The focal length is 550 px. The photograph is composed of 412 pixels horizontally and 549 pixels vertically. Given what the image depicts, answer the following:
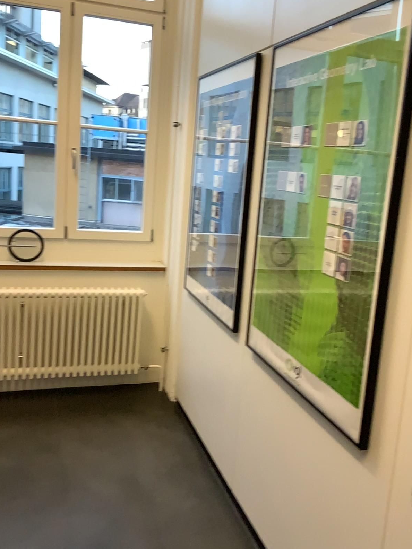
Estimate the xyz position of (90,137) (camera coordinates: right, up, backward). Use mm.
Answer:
(-807, 956, -3836)

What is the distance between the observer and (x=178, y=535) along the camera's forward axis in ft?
8.18

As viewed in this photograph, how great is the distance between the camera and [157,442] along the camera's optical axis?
326 centimetres

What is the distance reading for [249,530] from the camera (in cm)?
256

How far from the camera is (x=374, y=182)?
160 cm

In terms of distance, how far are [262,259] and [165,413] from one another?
1621mm

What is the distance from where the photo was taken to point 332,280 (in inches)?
71.8

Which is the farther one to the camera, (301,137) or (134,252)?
(134,252)

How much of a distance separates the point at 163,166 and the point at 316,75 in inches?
80.2

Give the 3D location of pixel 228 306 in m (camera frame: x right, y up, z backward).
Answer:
(0.11, -0.16, -2.83)

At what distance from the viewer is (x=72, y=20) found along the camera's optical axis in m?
3.60

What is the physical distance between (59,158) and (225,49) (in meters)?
1.45

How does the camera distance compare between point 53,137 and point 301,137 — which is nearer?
point 301,137

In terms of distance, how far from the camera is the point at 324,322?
73.4 inches

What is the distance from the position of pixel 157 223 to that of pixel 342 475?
8.22 feet

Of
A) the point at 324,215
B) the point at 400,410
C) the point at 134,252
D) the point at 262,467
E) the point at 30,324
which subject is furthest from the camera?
the point at 134,252

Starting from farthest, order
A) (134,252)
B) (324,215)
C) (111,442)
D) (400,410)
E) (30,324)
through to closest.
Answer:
(134,252) → (30,324) → (111,442) → (324,215) → (400,410)

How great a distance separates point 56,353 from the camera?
378 cm

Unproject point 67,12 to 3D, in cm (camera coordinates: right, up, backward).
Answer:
(-91, 172, -356)

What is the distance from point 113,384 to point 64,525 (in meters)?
1.53

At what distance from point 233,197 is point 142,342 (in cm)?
160

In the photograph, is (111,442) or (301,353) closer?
(301,353)

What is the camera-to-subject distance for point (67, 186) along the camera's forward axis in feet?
12.5
